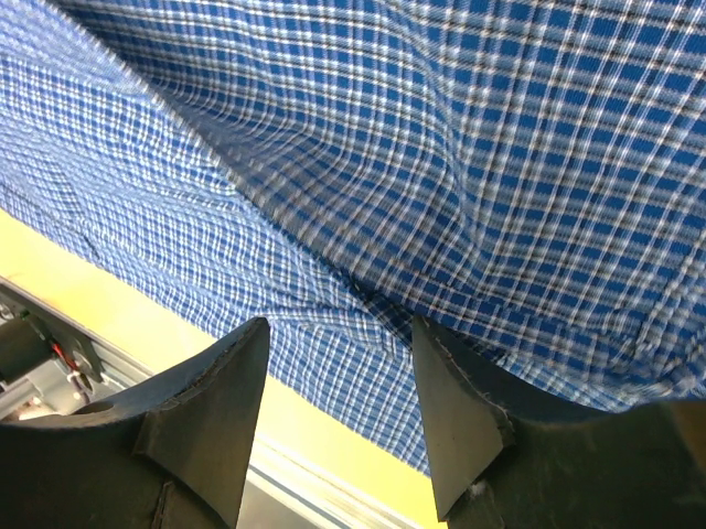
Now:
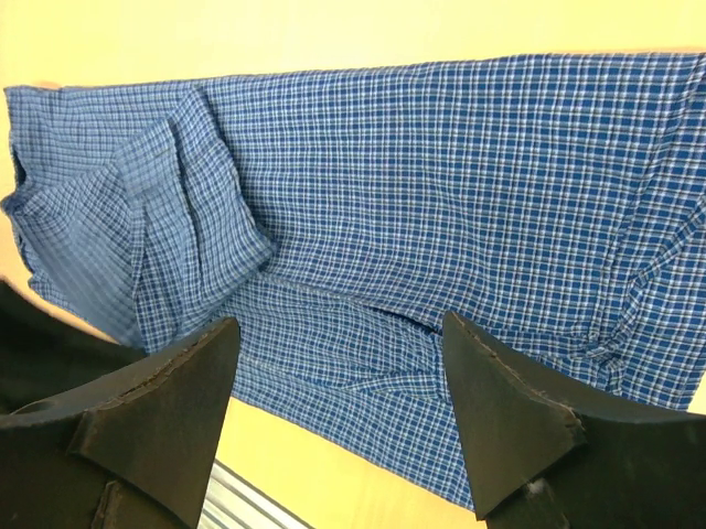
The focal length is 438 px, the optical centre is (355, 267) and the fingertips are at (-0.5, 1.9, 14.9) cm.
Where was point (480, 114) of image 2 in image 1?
out of view
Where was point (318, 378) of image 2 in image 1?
[227, 294]
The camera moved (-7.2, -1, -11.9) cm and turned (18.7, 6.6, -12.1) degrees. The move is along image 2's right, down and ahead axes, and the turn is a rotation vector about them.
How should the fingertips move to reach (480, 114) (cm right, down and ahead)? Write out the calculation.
Same point in image 1: out of view, so can't triangulate
Depth ≈ 24.3 cm
Right of the camera = (x - centre x) · depth / focal length = (480 - 355) · 24.3 / 438 = 6.9 cm
Down from the camera = (y - centre y) · depth / focal length = (114 - 267) · 24.3 / 438 = -8.5 cm
From the fingertips = (right, down, depth) - fingertips = (6.9, -8.5, 24.3) - (-0.5, 1.9, 14.9) = (7.4, -10.4, 9.4) cm
Between the fingers? no
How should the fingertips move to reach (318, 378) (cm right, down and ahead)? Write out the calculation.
Same point in image 1: (227, 294)
Lens distortion: small
With the camera's turn undone = (227, 294) rotated by (-18.7, -6.6, 12.1) degrees = (140, 412)
Disparity in x = 140 - 318 = -178 px
Pixels from centre = 140 - 355 = -215 px
Depth = (focal length · move right - pixels from centre · move ahead) / disparity = (438 · (-7.2) - (-215) · (-11.9)) / (-178) = (-3153.6 - 2558.5) / (-178) = -5712.1 / (-178) = 32.1 cm
Right of the camera = (x - centre x) · depth / focal length = (318 - 355) · 32.1 / 438 = -2.7 cm
Down from the camera = (y - centre y) · depth / focal length = (378 - 267) · 32.1 / 438 = 8.1 cm
From the fingertips = (right, down, depth) - fingertips = (-2.7, 8.1, 32.1) - (-0.5, 1.9, 14.9) = (-2.2, 6.2, 17.2) cm
Between the fingers? no
